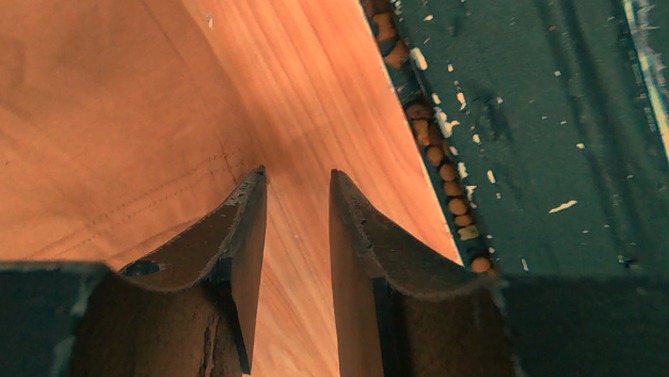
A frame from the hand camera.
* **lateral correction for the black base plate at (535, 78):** Right
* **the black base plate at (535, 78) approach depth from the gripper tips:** 0.023 meters
